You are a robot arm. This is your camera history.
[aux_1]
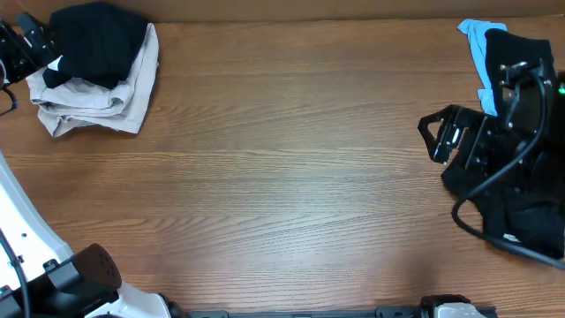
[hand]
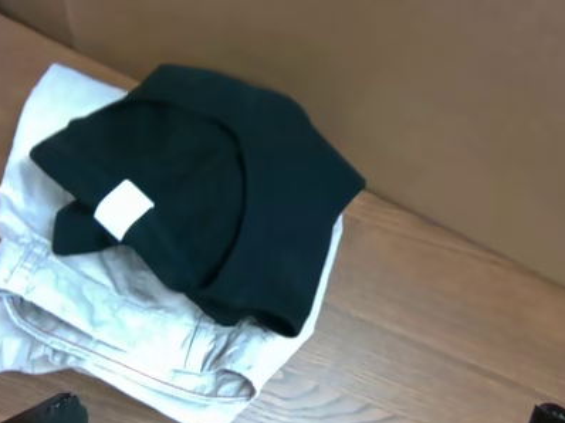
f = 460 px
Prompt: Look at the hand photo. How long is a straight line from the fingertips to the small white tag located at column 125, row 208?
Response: 259 mm

